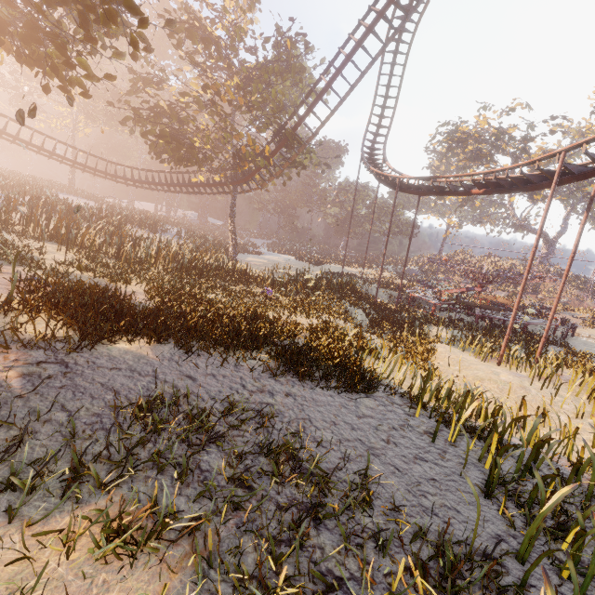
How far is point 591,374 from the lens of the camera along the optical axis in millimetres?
13766

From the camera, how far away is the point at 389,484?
4191 millimetres

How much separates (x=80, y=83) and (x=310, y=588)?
15191 mm

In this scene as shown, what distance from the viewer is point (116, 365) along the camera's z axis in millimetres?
5285

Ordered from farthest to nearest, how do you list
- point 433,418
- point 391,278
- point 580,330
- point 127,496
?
point 391,278 > point 580,330 > point 433,418 > point 127,496

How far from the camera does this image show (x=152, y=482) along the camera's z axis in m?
3.24

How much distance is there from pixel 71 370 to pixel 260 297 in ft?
42.1

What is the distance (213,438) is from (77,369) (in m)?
2.72

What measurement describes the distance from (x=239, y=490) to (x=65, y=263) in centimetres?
1102

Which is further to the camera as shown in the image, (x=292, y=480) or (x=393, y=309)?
(x=393, y=309)

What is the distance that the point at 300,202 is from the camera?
240 feet

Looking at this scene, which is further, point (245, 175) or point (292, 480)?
point (245, 175)

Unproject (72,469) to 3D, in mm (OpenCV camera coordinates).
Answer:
(-2220, 1698, 2930)

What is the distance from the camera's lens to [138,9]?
6.64m

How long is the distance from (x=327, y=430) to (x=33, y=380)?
452cm

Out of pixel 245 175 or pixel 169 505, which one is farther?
pixel 245 175

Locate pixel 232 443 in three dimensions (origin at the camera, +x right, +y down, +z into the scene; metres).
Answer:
(-0.90, 2.05, 4.16)

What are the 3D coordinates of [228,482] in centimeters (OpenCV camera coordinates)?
(-80, 214, 345)

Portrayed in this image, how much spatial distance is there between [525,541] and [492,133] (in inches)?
2080

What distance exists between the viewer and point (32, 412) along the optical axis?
3713 mm

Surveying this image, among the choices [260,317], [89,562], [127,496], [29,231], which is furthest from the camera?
[29,231]

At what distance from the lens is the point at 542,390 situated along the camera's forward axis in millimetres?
11062

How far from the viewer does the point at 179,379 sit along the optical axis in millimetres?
5430
